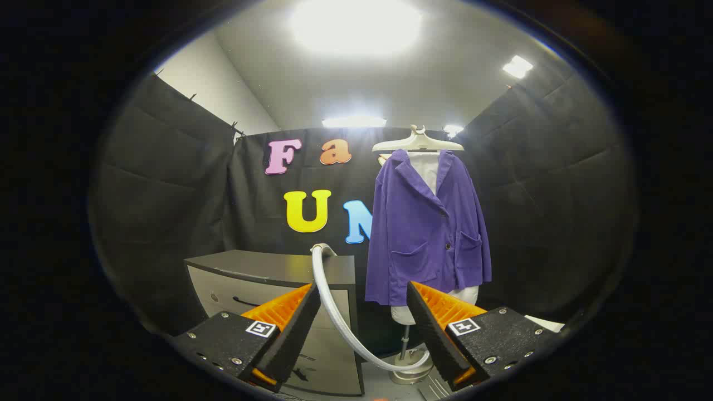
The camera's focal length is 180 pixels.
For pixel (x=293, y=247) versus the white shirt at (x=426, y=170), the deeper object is pixel (x=293, y=247).
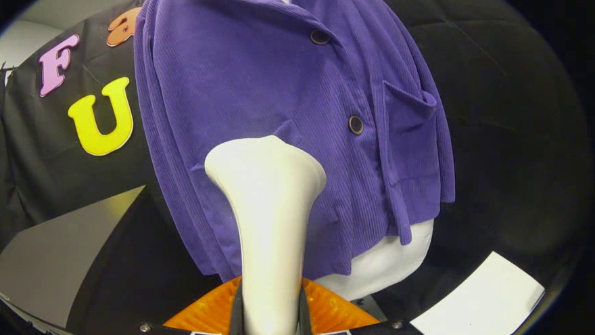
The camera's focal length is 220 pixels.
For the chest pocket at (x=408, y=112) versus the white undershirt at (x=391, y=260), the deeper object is the white undershirt.
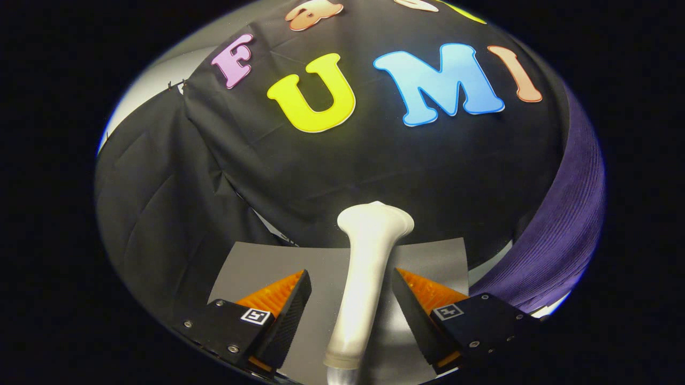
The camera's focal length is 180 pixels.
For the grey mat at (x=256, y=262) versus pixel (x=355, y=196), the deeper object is pixel (x=355, y=196).
